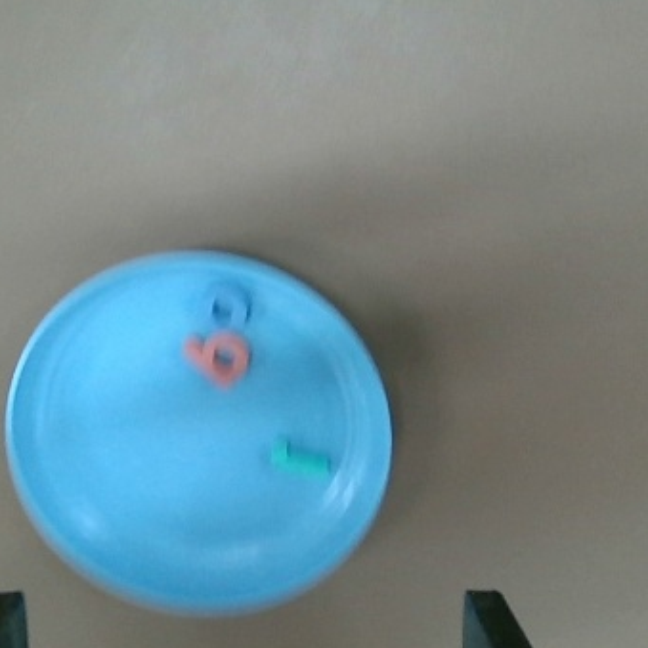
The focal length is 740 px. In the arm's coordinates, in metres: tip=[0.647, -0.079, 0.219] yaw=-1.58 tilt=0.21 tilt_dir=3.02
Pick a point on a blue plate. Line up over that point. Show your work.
Blue plate: at (117, 453)
Where the gripper would land: (283, 322)
Offset right in the picture ~ -0.092 m
Offset up in the picture ~ -0.074 m
Picture right, in the arm's axes = (cos(yaw), sin(yaw)) = (cos(-1.58), sin(-1.58)) = (-0.009, -1.000)
Picture up, in the arm's axes = (-sin(yaw), cos(yaw)) = (1.000, -0.009)
Move = offset right * picture right + offset up * picture up = -0.092 * (-0.009, -1.000) + (-0.074) * (1.000, -0.009) = (-0.073, 0.093) m
Target = tip + move = (0.647, -0.079) + (-0.073, 0.093) = (0.574, 0.014) m
Length of the move = sqrt((-0.073)**2 + 0.093**2) = 0.118 m
Already lined up (within 0.02 m)? 0.118 >= 0.02, so no
